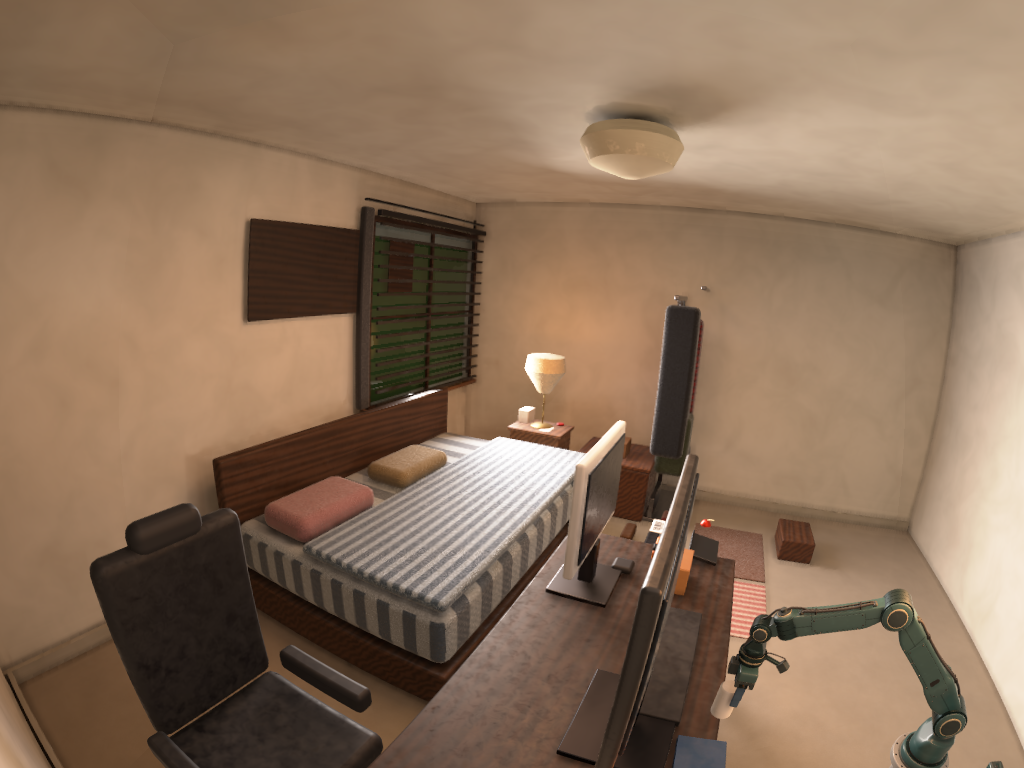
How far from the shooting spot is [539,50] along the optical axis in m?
1.444

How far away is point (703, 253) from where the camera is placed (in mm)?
4165

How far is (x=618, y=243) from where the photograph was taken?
4.476 meters

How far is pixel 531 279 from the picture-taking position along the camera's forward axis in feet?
16.060

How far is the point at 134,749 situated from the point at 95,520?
116.9 cm

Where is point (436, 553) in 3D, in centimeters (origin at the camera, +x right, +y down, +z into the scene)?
(-36.7, 82.4, 232.2)

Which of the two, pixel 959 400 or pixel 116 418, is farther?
pixel 959 400

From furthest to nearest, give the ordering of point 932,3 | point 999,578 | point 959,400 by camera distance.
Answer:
point 959,400 → point 999,578 → point 932,3

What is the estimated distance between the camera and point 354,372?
372.5 cm

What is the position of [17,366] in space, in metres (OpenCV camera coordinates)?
(-2.206, -0.078, 1.456)

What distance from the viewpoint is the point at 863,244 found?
3522 millimetres

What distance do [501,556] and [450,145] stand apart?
2.363 m

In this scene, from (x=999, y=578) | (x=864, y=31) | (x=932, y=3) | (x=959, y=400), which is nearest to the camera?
(x=932, y=3)

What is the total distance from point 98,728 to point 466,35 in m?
3.161

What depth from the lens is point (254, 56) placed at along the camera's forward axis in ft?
4.506

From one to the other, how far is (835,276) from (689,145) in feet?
7.680

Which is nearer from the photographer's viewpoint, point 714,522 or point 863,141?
point 863,141

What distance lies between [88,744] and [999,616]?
4.866 meters

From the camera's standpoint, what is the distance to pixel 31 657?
1419 mm

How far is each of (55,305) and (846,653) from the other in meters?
4.550

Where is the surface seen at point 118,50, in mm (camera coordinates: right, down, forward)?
(-1354, -1147, 1067)

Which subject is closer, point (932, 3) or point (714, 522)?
point (932, 3)

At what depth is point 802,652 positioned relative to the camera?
7.450ft
